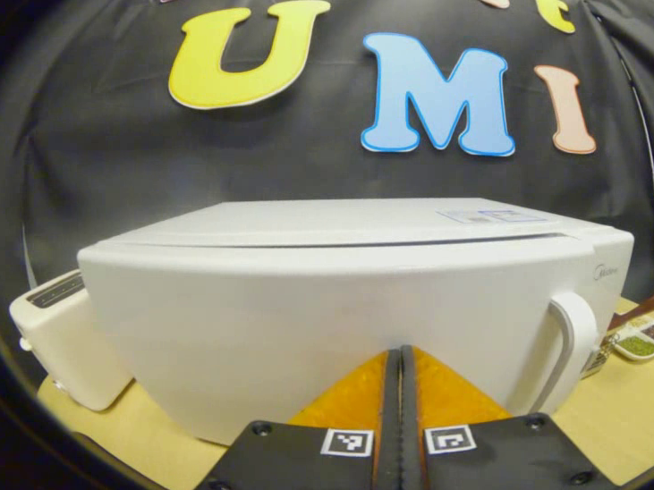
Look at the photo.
* **distance from camera to the spot at pixel 530,49:** 46.7 cm
* **line length the spot at pixel 538,84 to the spot at pixel 405,134:** 45.7 cm
* **the spot at pixel 538,84 distance from lens:** 49.2 cm
